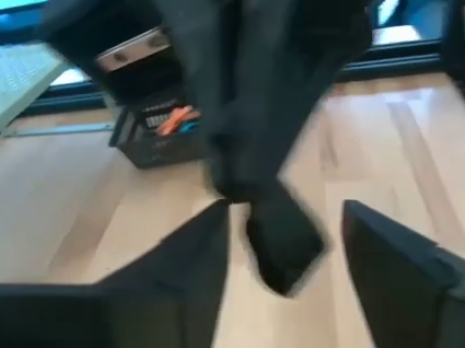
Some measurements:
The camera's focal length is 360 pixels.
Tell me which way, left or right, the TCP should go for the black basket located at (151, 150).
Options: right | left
left

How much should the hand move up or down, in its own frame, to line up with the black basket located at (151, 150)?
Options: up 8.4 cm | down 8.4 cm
down 8.4 cm

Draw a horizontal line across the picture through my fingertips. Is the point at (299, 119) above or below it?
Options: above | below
above

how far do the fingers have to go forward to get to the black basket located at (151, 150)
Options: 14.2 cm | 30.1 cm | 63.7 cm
30.1 cm

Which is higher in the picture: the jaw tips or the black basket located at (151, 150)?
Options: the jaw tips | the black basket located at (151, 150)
the black basket located at (151, 150)

